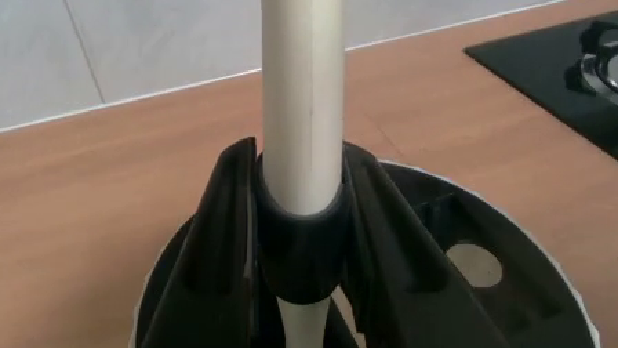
The spot at x=104, y=330 has a depth from the camera of 13.6 inches.
The spot at x=428, y=42 and the spot at x=20, y=337 sit about 27.0 inches from each other.
Checking the spot at x=51, y=344 against the spot at x=475, y=83, the farther from the camera turns out to be the spot at x=475, y=83.
The actual distance between the spot at x=51, y=344 and the spot at x=104, y=330 is close to 1.6 inches.
Relative to the camera, the spot at x=156, y=189 sits at a depth of 18.7 inches.
Measured from the camera, the spot at x=20, y=337 is 13.3 inches away.
The spot at x=75, y=111 has a depth from the camera of 23.5 inches.
